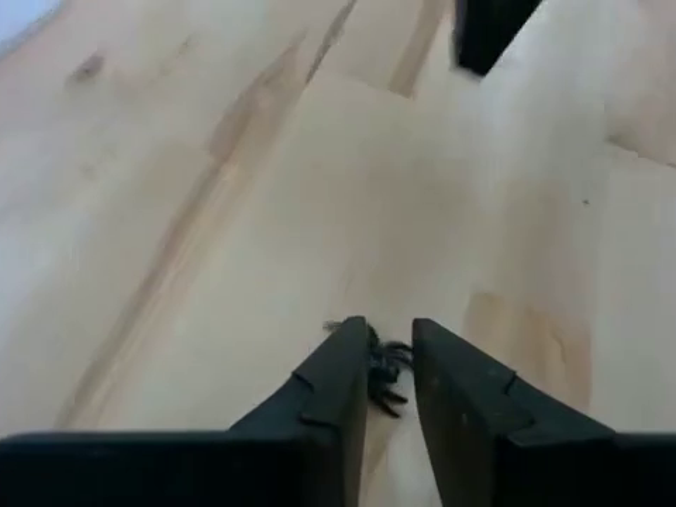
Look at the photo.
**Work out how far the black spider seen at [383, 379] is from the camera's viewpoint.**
13.8 cm

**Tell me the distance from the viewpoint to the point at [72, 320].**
13.7 cm

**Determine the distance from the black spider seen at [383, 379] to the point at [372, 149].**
9.1 cm

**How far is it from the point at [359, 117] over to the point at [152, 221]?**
9.1 cm

